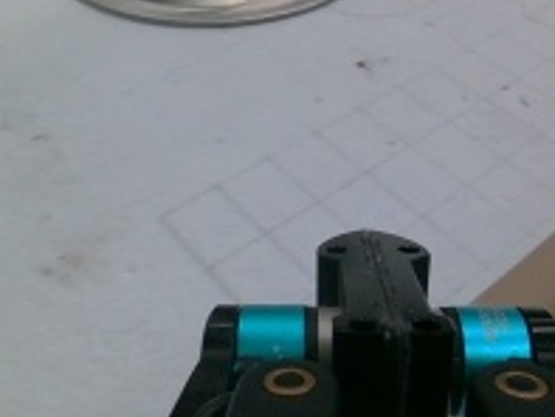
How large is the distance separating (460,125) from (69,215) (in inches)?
5.03

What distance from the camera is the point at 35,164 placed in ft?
0.627

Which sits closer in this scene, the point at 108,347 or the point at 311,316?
the point at 311,316

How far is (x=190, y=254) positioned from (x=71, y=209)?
39 millimetres

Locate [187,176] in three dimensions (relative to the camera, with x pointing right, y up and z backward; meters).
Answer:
(-0.027, 0.009, -0.188)

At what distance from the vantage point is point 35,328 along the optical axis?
0.496 ft

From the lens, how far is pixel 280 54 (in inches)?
9.20

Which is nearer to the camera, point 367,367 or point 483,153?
point 367,367

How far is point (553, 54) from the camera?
0.235 metres

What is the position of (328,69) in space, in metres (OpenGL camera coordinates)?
(0.019, 0.050, -0.227)

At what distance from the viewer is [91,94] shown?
21.6cm

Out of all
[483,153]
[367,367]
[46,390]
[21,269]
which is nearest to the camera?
[367,367]

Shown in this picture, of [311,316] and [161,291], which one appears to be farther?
[161,291]

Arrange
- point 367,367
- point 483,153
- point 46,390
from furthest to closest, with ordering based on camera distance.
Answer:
point 483,153 → point 46,390 → point 367,367

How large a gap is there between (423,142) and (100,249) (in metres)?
0.106

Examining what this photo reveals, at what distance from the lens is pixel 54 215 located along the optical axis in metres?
0.177

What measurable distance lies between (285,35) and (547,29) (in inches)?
4.18

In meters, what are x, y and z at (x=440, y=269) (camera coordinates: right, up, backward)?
(0.044, -0.017, -0.164)

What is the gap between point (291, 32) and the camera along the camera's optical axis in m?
0.244

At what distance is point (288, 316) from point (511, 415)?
0.101 ft

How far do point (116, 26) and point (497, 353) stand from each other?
0.697 ft

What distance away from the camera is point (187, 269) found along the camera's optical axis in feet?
0.537

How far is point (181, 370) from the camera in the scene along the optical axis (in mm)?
143
